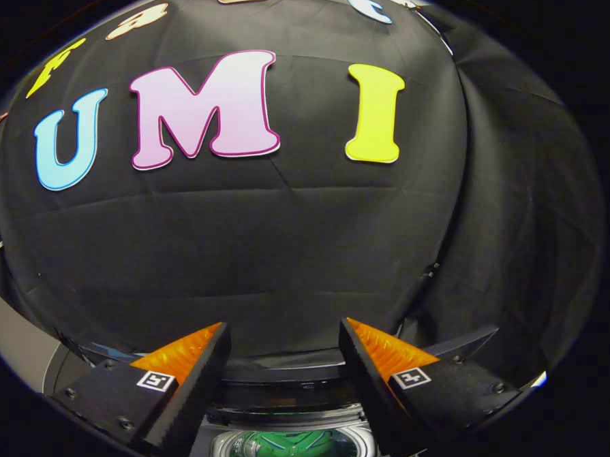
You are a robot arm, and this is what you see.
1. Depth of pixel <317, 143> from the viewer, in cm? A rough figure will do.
roughly 47 centimeters
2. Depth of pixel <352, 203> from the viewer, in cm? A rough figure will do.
roughly 55 centimeters
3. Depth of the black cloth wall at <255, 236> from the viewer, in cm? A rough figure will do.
roughly 54 centimeters
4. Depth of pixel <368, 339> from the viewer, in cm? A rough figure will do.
roughly 11 centimeters
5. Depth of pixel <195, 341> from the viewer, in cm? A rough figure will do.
roughly 10 centimeters
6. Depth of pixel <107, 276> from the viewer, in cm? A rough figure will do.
roughly 48 centimeters
